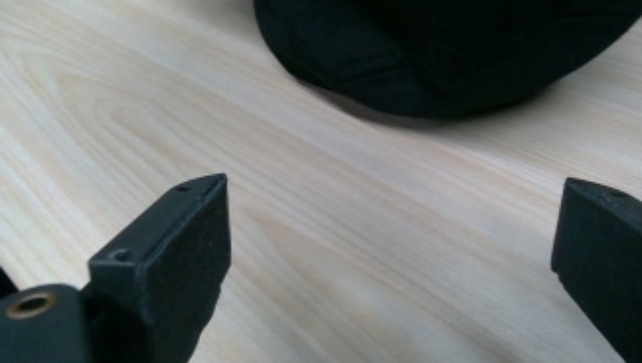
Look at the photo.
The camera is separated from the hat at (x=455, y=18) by 130 mm.
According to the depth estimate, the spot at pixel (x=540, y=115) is 166 mm from the camera.
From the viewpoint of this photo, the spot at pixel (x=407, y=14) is 137 mm away.
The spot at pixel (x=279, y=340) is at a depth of 126 mm.
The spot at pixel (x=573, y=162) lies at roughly 149 mm from the camera.
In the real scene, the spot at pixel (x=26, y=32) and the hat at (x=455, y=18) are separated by 267 mm, point to point.
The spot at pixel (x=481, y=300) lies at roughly 124 mm from the camera.
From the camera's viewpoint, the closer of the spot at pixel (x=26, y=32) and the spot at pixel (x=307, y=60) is the spot at pixel (x=307, y=60).
